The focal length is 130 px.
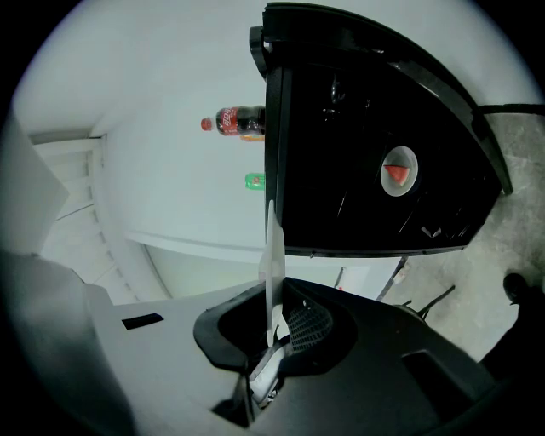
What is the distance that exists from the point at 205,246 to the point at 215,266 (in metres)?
0.402

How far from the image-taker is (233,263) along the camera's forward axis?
3.314 feet

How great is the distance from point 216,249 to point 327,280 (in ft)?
3.138

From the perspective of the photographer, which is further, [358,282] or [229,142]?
[358,282]

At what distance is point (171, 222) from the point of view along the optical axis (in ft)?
2.388

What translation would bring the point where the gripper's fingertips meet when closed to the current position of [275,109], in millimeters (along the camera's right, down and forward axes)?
(4, -192, 29)

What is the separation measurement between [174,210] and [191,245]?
25.2cm

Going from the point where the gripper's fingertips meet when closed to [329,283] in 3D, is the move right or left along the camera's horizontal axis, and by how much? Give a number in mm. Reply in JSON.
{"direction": "right", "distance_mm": 492}

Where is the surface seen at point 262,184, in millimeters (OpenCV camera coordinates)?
(-53, -123, 455)

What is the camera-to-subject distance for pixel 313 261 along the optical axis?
74.7 cm

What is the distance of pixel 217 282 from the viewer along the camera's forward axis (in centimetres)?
112.6

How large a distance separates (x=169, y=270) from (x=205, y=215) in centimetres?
115.2

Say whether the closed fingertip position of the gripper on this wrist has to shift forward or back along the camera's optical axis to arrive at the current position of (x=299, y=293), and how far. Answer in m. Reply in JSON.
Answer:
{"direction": "back", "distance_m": 0.025}

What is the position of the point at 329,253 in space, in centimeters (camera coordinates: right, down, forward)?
(12.5, 8.3, 28.7)

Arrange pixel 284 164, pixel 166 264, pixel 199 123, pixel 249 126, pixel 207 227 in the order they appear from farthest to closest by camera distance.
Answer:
1. pixel 166 264
2. pixel 207 227
3. pixel 199 123
4. pixel 249 126
5. pixel 284 164

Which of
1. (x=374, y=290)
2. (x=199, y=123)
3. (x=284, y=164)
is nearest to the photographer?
(x=284, y=164)

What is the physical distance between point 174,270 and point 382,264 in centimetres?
194.7

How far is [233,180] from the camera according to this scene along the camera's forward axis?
61.0cm

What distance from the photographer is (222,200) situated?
0.651m

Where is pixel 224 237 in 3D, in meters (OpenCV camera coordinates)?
(-0.319, 0.114, 0.735)

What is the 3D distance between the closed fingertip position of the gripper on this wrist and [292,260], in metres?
0.680

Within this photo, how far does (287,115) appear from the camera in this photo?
0.139 meters

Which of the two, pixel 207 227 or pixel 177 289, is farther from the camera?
pixel 177 289

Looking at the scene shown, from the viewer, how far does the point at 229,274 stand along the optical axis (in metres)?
1.066

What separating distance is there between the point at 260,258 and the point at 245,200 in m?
0.351

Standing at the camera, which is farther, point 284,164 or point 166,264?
point 166,264

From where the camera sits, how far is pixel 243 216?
679mm
